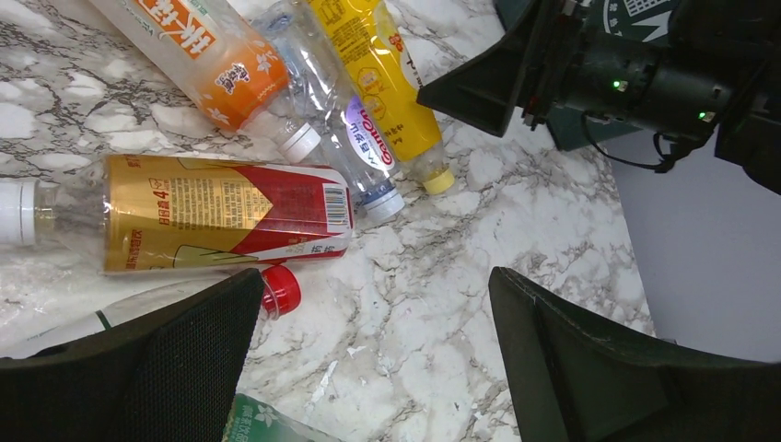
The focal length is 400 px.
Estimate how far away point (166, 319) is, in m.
0.093
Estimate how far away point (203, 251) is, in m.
0.219
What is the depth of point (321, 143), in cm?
30.1
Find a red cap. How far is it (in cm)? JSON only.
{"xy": [280, 301], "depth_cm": 24.9}
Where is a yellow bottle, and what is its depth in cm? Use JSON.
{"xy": [359, 25], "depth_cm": 32.1}
